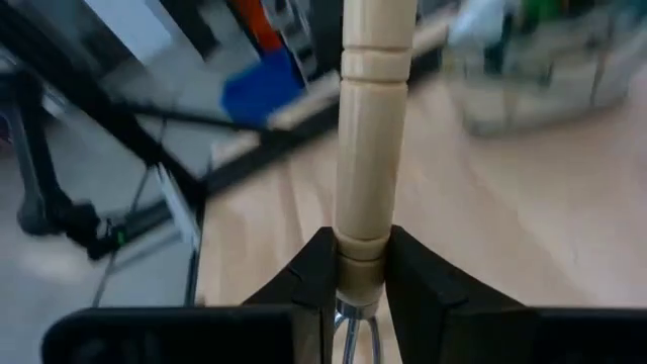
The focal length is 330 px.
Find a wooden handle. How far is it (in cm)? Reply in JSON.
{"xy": [378, 19], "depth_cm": 7.5}
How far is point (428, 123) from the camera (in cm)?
46.1
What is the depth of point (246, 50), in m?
2.648
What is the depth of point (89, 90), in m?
0.463
